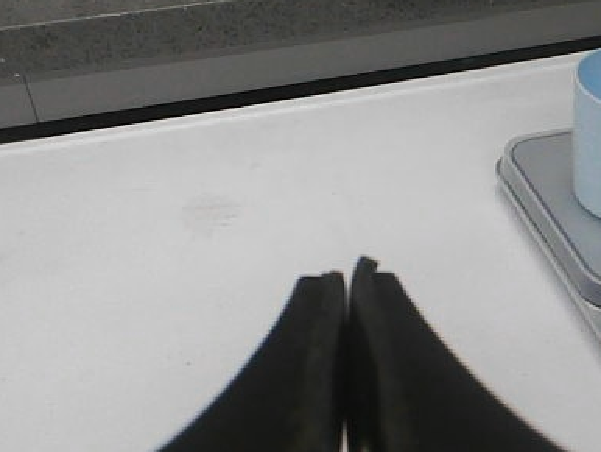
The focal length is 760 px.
- Which is nearer to the camera, would you say: pixel <581, 362> or pixel <555, 91>?
= pixel <581, 362>
- camera to pixel <333, 339> distance pls
[cm] Roughly is fine. Just the number.
= 10
- Pick the farther one: pixel <192, 184> or pixel <178, 421>.
= pixel <192, 184>
- Between pixel <558, 321> and pixel <257, 36>, which is further from where the shot was taken?
= pixel <257, 36>
- Could you tell me how far apart pixel <192, 184> and pixel <555, 91> really are? [cm] Roughly is fine. Just the number.
= 31
- Calculate the distance from pixel <581, 362> to pixel <178, 421>. [cm] Roughly is fine. Just the number.
= 21
